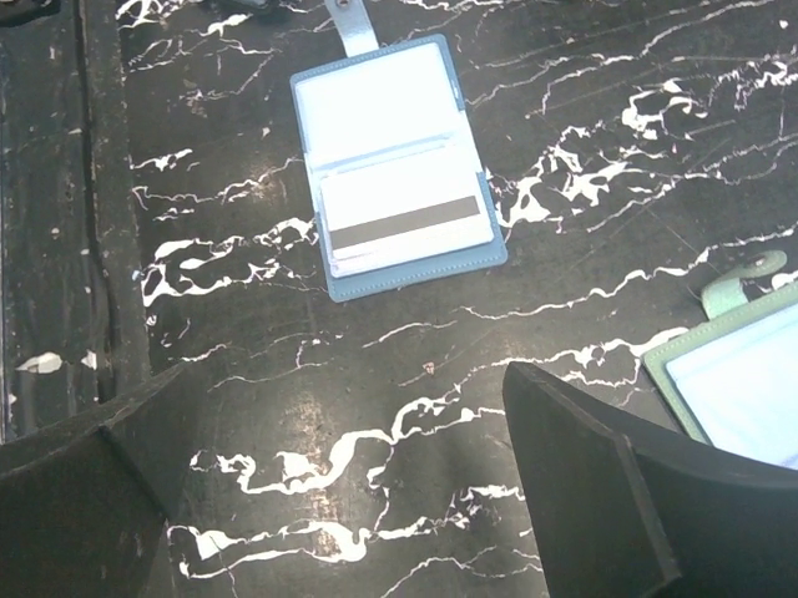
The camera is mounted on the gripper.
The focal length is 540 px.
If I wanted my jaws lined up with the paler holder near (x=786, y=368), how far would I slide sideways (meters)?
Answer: 0.212 m to the right.
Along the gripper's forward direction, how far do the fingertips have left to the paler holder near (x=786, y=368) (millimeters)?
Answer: About 61 mm.
